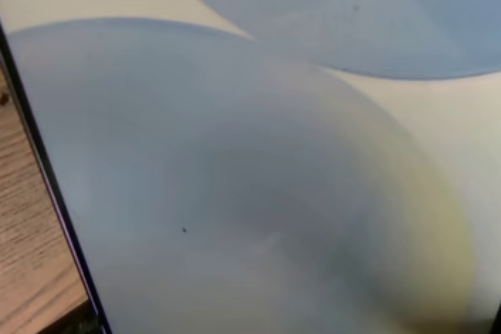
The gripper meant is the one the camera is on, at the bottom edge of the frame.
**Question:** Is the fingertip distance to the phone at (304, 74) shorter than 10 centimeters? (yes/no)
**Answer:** Yes.

